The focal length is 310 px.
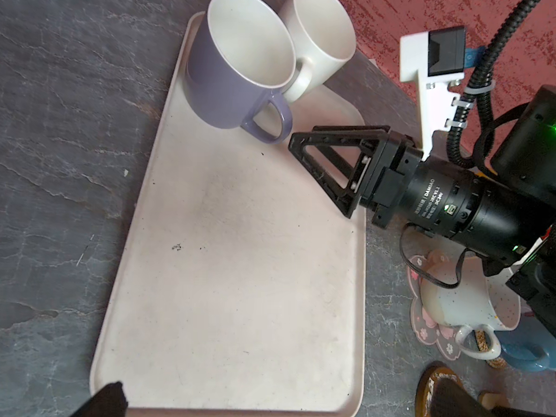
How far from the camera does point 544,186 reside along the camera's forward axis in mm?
220

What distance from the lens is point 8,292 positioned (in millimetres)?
212

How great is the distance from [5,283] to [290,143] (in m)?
0.231

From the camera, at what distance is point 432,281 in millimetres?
432

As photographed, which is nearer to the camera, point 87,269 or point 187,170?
point 87,269

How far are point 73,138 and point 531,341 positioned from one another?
61.7 cm

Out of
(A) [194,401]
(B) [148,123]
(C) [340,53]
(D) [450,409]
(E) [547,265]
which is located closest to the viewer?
(D) [450,409]

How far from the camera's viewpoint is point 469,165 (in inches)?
10.58

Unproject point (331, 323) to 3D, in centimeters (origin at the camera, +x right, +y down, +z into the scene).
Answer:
(6.1, 12.3, 35.3)

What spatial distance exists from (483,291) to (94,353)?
0.413 meters

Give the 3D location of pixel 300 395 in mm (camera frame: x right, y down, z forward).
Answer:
(22, 176, 309)

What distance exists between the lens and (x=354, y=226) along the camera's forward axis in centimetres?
41.3

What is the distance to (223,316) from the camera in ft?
0.942

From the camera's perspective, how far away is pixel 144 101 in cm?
30.2

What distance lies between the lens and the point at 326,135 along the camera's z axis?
266 mm

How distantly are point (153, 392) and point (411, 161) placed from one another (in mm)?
261

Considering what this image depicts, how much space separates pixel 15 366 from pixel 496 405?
2.037 feet

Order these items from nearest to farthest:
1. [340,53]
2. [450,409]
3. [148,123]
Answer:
[450,409], [148,123], [340,53]

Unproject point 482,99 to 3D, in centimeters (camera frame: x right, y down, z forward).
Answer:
(16.2, -8.0, 25.0)

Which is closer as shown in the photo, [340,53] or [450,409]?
[450,409]

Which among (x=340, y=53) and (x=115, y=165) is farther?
(x=340, y=53)

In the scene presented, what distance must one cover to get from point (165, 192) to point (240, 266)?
3.80 inches

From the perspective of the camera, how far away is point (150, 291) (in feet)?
0.848
